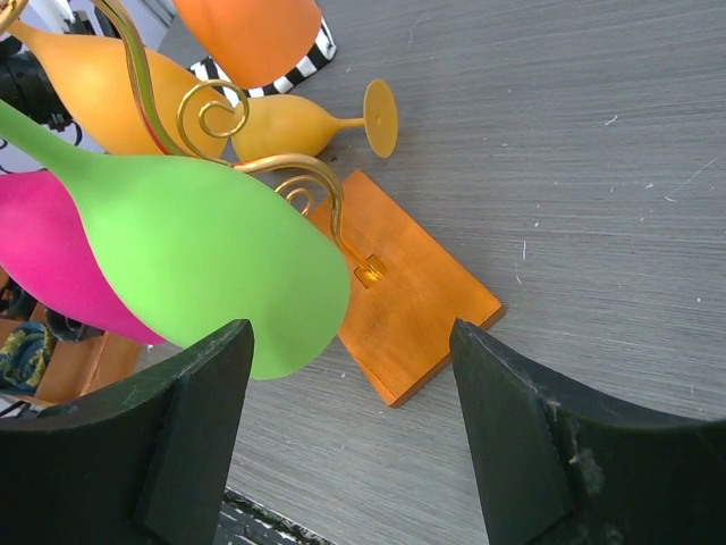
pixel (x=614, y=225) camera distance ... 34.4cm
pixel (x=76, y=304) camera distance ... 21.6cm
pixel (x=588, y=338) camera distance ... 32.3cm
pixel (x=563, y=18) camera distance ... 43.9cm
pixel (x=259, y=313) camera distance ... 17.1cm
